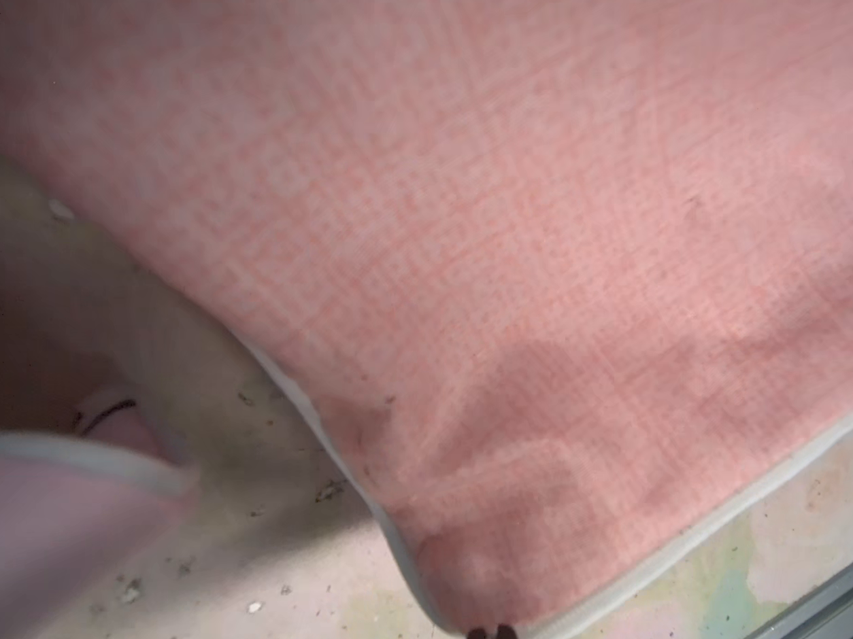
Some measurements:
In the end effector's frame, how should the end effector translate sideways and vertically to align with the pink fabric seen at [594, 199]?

1.9cm to the right; 7.5cm up

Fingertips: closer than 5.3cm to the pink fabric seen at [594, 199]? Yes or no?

No

